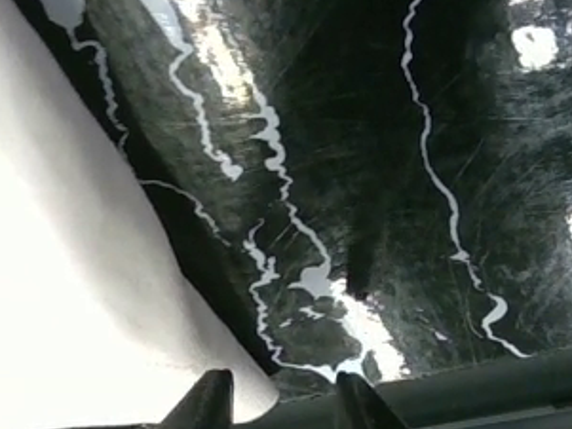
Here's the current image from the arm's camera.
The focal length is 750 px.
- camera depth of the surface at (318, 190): 138 millimetres
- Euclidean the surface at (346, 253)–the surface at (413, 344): 29 millimetres
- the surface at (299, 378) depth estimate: 171 millimetres
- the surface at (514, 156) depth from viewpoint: 128 millimetres
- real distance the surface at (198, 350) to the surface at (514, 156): 74 millimetres
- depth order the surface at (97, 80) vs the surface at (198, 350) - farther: the surface at (198, 350)
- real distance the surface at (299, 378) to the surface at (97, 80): 82 millimetres
